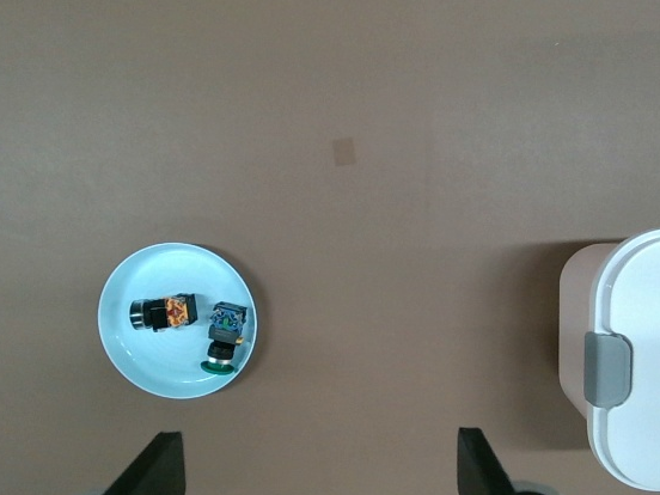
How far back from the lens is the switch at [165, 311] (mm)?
Roughly 526 mm from the viewpoint.

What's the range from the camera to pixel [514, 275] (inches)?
Its depth is about 20.9 in.

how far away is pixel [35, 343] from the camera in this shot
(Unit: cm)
Roughly 57.3 cm.

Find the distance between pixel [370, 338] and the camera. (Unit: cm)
Roughly 54.7 cm from the viewpoint.

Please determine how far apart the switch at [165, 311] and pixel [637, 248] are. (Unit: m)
Straight line: 0.472 m.

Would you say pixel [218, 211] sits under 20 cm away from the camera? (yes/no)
No

